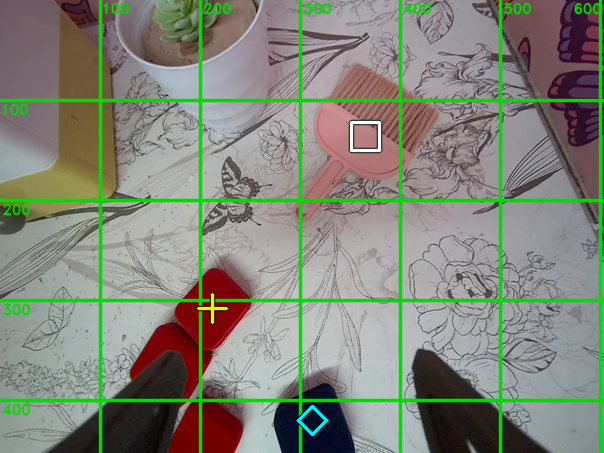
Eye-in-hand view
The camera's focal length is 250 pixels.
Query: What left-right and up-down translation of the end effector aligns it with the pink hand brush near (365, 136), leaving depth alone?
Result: Right 2.9 inches and up 1.6 inches.
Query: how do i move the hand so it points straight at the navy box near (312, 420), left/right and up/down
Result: Right 0.4 inches and down 5.9 inches.
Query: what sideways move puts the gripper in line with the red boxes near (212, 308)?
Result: Left 3.3 inches.
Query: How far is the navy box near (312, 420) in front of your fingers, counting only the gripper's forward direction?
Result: 2.4 inches.
